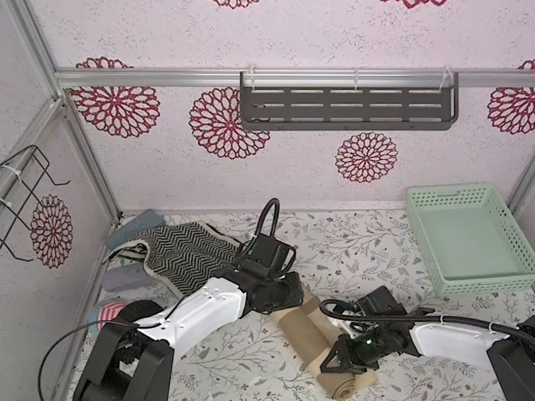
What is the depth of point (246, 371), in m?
0.933
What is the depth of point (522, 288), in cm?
104.7
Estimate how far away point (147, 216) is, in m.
1.203
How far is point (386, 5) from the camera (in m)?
0.847
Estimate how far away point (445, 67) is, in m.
0.937
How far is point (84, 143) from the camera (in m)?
1.062
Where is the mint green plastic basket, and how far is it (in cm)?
(470, 240), 117.6 cm
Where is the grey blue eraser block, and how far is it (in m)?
(149, 220), 1.186 m
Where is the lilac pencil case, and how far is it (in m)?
(119, 277), 1.106 m
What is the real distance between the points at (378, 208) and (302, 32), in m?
0.555
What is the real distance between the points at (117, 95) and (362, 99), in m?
0.577
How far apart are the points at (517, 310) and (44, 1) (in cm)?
124.1
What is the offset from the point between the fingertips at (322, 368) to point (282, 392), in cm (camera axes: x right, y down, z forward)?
-8.5, 5.5, 1.2
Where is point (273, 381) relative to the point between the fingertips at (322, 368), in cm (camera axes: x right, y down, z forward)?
-10.5, 3.6, 2.7
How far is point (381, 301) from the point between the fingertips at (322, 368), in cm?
22.1
